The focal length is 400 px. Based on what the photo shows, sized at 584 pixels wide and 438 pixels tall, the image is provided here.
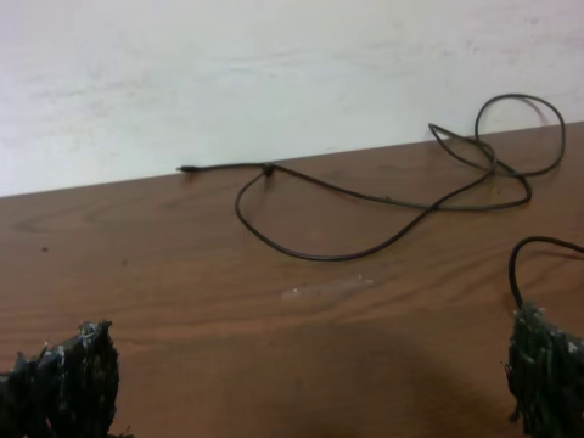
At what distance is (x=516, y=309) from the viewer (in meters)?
0.299

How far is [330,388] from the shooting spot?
268mm

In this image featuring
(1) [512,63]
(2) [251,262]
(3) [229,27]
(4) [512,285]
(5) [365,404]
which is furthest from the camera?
(1) [512,63]

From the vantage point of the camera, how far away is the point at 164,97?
1.832 feet

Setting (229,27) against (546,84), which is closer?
(229,27)

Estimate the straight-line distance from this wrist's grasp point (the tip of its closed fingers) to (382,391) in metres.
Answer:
0.193

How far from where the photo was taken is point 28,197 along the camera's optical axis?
0.605 m

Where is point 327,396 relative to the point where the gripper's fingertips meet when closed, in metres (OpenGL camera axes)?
(0.022, -0.084, -0.169)

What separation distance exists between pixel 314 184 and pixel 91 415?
17.70 inches

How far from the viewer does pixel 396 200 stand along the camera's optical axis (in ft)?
1.513

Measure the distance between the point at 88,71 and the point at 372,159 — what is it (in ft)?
1.334

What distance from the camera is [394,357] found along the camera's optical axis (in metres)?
0.281

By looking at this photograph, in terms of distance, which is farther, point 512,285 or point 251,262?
point 251,262

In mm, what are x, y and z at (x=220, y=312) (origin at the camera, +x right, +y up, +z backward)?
(-61, -81, -345)

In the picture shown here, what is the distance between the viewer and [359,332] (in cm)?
30.5

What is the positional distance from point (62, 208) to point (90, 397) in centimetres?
55.3

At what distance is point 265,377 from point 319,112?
0.407 m

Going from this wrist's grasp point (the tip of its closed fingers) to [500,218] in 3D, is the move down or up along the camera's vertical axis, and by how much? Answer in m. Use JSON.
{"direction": "up", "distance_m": 0.035}

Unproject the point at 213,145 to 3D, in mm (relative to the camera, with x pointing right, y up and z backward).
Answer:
(-117, 111, -597)

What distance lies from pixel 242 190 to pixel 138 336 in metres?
0.248

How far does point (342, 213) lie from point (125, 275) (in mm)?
240

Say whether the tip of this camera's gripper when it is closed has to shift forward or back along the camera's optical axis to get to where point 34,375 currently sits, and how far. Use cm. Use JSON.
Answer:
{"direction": "back", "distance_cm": 2.2}

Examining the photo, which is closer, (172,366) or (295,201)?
(172,366)

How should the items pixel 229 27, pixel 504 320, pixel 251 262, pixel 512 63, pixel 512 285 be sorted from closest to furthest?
pixel 504 320, pixel 512 285, pixel 251 262, pixel 229 27, pixel 512 63

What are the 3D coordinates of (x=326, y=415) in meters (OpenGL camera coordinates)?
(0.023, -0.126, -0.253)

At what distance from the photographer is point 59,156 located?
0.591 meters

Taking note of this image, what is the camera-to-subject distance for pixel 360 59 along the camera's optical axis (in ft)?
1.794
